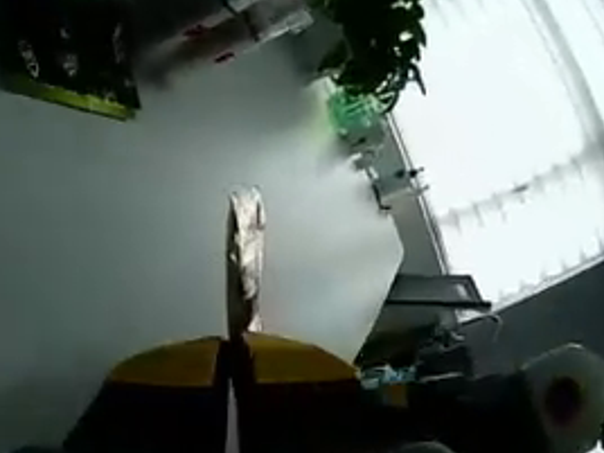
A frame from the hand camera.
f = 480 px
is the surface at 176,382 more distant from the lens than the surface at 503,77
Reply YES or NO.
NO
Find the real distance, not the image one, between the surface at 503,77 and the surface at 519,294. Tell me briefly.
Estimated: 1.16 meters.
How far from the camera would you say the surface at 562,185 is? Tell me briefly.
Roughly 2.31 meters from the viewpoint.
